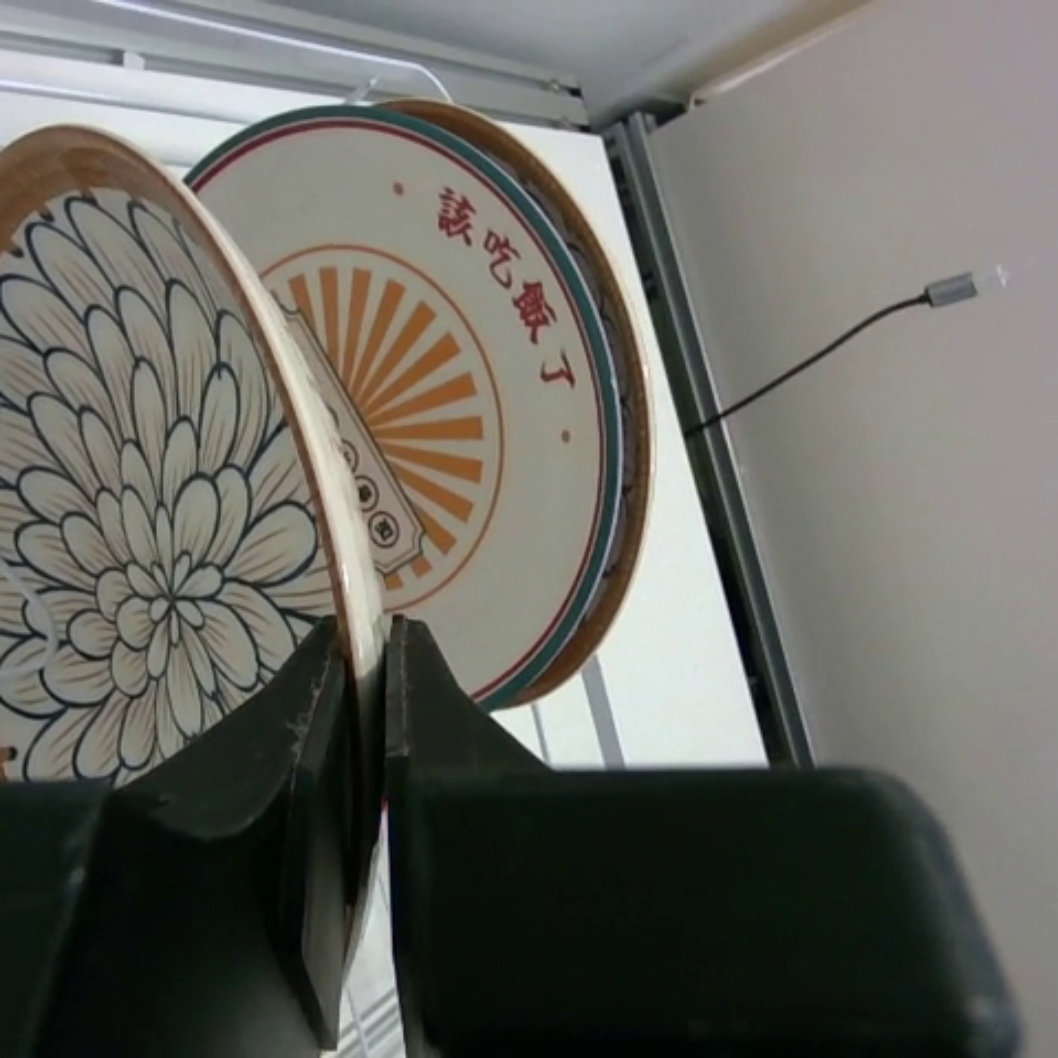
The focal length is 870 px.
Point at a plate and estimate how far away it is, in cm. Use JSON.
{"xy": [426, 285], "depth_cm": 26.2}
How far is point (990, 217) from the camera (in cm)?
70.0
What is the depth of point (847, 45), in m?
0.73
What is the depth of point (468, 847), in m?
0.03
